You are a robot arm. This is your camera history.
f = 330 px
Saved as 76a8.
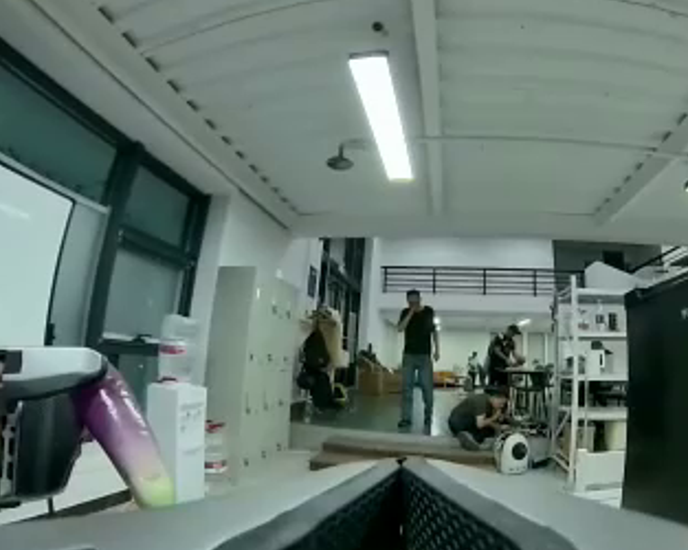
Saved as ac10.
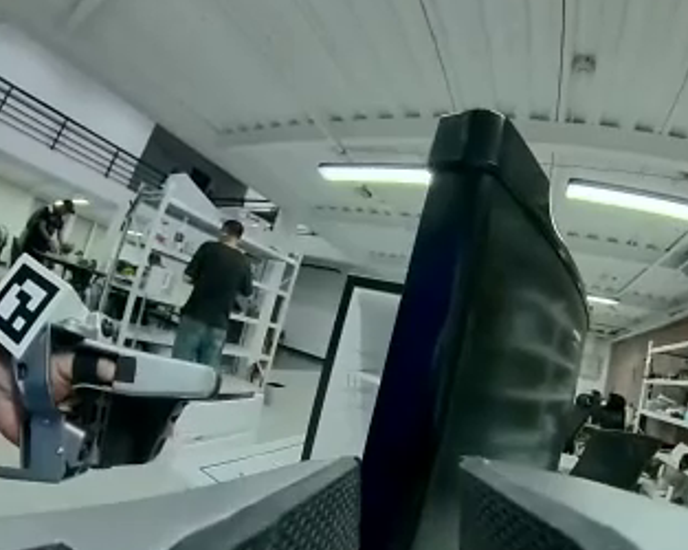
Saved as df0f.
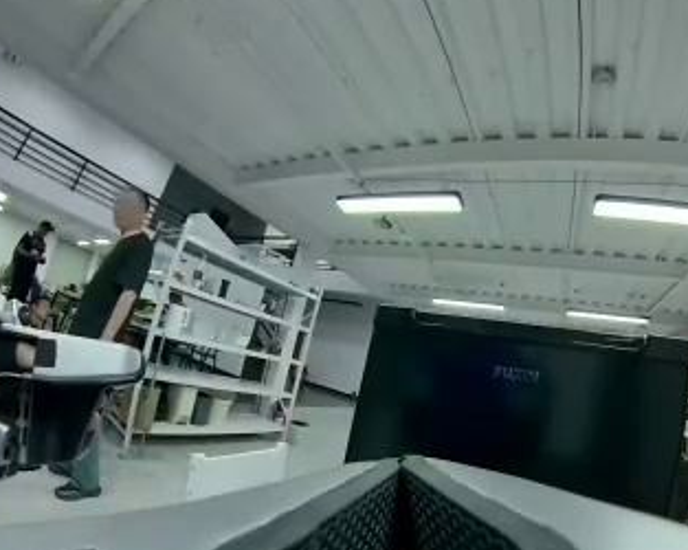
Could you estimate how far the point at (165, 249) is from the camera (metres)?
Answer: approximately 3.06m
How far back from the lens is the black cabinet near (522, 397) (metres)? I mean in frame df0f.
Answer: approximately 0.32m
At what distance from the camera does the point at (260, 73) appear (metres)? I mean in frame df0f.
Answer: approximately 2.24m
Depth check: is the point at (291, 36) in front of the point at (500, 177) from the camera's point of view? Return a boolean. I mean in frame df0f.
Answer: true
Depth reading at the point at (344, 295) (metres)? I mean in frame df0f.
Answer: approximately 5.76m
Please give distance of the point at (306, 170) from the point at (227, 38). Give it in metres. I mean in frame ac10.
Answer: approximately 1.89m
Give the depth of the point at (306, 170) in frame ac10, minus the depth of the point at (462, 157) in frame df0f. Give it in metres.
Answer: 1.70m
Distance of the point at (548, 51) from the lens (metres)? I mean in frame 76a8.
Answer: approximately 1.53m
